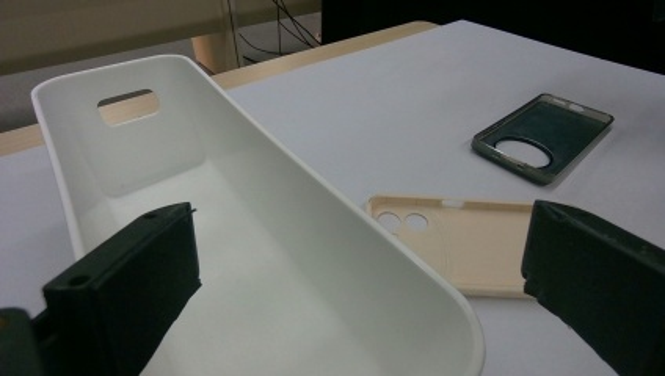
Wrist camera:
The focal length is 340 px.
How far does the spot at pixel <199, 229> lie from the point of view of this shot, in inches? 9.8 inches, roughly.
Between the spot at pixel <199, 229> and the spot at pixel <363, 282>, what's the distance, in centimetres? That's roughly 14.6 centimetres.
